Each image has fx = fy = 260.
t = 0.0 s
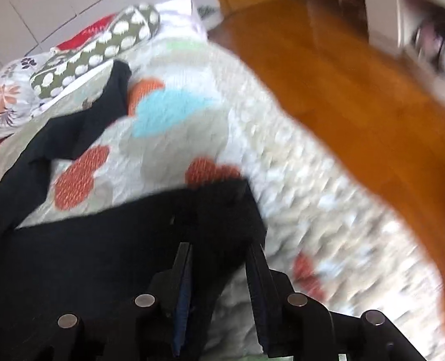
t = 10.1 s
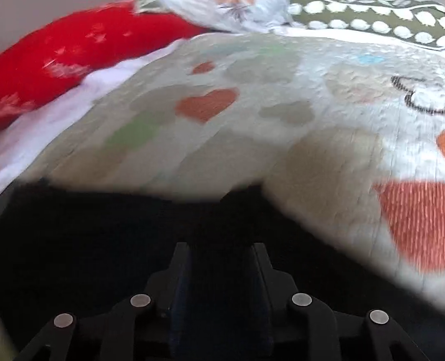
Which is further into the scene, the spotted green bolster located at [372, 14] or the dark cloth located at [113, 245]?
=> the spotted green bolster
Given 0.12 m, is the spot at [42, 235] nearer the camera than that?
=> no
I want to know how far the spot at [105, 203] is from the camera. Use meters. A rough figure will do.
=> approx. 0.22 m
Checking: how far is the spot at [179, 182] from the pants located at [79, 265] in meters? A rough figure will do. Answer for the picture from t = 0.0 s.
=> approx. 0.11 m
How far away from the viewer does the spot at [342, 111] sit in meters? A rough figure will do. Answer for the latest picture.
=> approx. 0.26 m
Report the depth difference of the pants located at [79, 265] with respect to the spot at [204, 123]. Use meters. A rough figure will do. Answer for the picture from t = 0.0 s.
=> approx. -0.08 m
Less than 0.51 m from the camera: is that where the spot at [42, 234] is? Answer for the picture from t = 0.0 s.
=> yes
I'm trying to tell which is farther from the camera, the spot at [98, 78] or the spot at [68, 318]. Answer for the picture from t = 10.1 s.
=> the spot at [98, 78]
